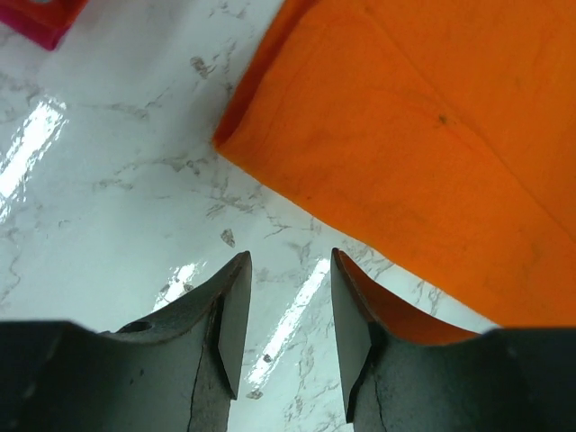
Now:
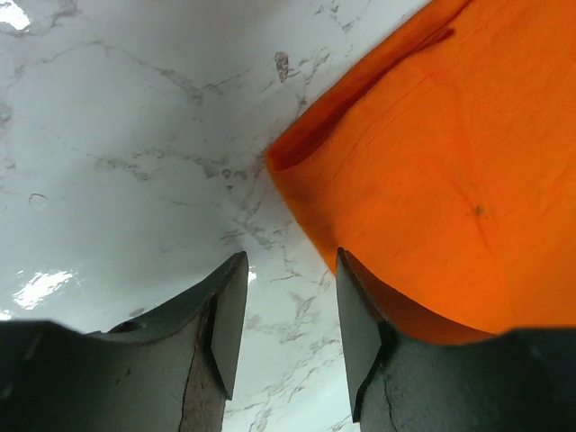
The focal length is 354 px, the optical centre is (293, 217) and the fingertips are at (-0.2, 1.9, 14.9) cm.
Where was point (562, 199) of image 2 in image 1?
[549, 76]
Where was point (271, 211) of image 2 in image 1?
[240, 182]
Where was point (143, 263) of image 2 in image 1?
[154, 249]
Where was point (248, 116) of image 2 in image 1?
[189, 115]
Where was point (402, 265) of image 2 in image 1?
[384, 193]
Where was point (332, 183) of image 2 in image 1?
[267, 142]
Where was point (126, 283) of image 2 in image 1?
[148, 267]
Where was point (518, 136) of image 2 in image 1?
[463, 36]
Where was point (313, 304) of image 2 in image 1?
[312, 248]
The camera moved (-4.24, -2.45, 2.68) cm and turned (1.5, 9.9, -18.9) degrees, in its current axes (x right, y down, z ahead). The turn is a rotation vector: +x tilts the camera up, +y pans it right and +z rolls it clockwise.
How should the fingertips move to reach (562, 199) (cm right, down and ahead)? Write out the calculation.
Match in image 1: (549, 76)
Lens distortion: small
Without the rotation = (549, 76) rotated by (-1.5, -9.9, 18.9) degrees = (491, 171)
Parallax in x = 491 − 562 = -71 px
Pixels from centre = 491 − 293 = 198 px
Depth = (focal length × move right − pixels from centre × move ahead) ÷ parallax = (354 × (-4.24) − 198 × 2.68) ÷ (-71) = (-1500.96 − 530.64) ÷ (-71) = -2031.6 ÷ (-71) = 28.6 cm
Right of the camera ≈ 22.1 cm
Down from the camera ≈ -1.5 cm
Offset = (right, down, depth) − fingertips = (22.1, -1.5, 28.6) − (-0.2, 1.9, 14.9) = (22.3, -3.4, 13.7) cm
Is that point where the fingertips would close? no
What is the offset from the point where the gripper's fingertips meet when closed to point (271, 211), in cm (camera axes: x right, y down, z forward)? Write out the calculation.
Match in image 1: (240, 182)
Lens distortion: small
Without the rotation = (240, 182) rotated by (-1.5, -9.9, 18.9) degrees = (190, 164)
Parallax in x = 190 − 271 = -81 px
Pixels from centre = 190 − 293 = -103 px
Depth = (focal length × move right − pixels from centre × move ahead) ÷ parallax = (354 × (-4.24) − (-103) × 2.68) ÷ (-81) = (-1500.96 − (-276.04)) ÷ (-81) = -1224.92 ÷ (-81) = 15.1 cm
Right of the camera = (x − centre x) × depth ÷ focal length = (271 − 293) × 15.1 ÷ 354 = -0.9 cm
Down from the camera = (y − centre y) × depth ÷ focal length = (211 − 217) × 15.1 ÷ 354 = -0.3 cm
Offset = (right, down, depth) − fingertips = (-0.9, -0.3, 15.1) − (-0.2, 1.9, 14.9) = (-0.7, -2.2, 0.2) cm
Is that point where the fingertips would close? no
